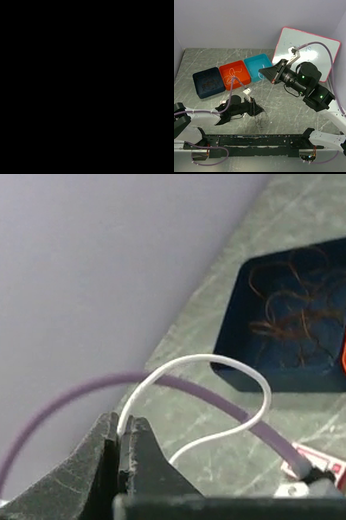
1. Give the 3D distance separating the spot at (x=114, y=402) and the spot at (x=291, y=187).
0.455 m
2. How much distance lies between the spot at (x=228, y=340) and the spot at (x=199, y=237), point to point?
0.256 m
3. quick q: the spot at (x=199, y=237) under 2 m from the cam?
Yes
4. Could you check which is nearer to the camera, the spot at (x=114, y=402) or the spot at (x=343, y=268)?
The spot at (x=343, y=268)
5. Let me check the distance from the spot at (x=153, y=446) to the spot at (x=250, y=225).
0.800 m
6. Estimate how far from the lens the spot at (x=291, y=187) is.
0.851 m
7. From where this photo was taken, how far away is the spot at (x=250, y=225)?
0.870 m
